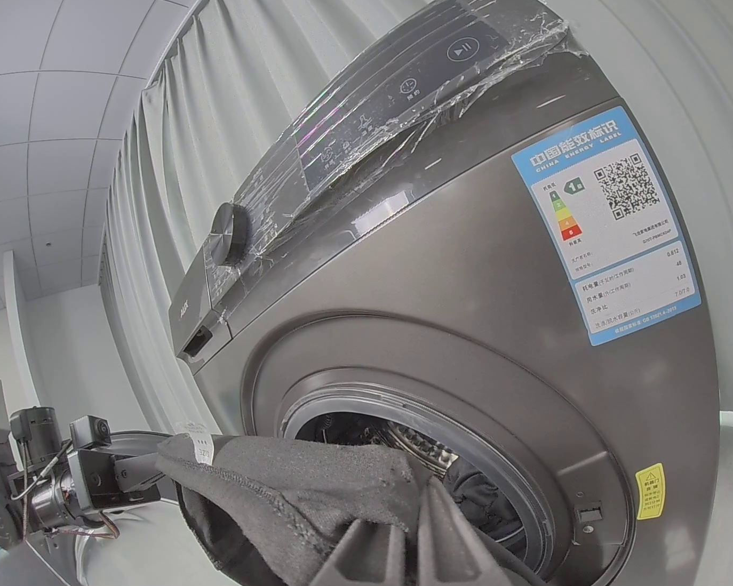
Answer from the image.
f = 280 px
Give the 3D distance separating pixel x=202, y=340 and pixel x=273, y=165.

I get 25.9 cm.

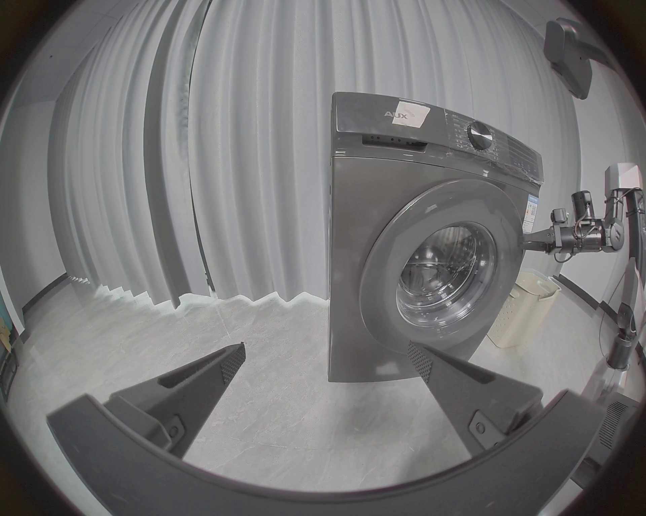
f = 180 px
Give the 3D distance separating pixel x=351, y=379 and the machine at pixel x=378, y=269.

I get 47.1 cm.

